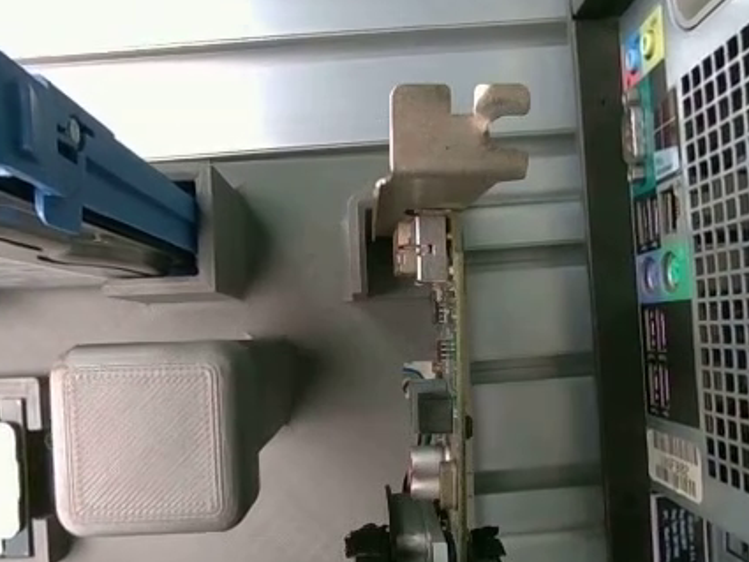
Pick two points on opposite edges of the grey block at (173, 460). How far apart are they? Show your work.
Real size ~ 2.8 cm
Endpoints: (169, 342), (176, 532)
Size in the image = sqrt((176 - 169)**2 + (532 - 342)**2) = 190 px
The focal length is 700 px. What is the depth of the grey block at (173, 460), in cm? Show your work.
Depth = focal length * real size / size in the image = 700 * 2.8 / 190 = 10.3 cm
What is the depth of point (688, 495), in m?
0.206
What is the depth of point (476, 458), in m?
0.250
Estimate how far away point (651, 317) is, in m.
0.223
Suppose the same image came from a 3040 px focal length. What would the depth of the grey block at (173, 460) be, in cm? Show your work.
Depth = focal length * real size / size in the image = 3040 * 2.8 / 190 = 44.8 cm
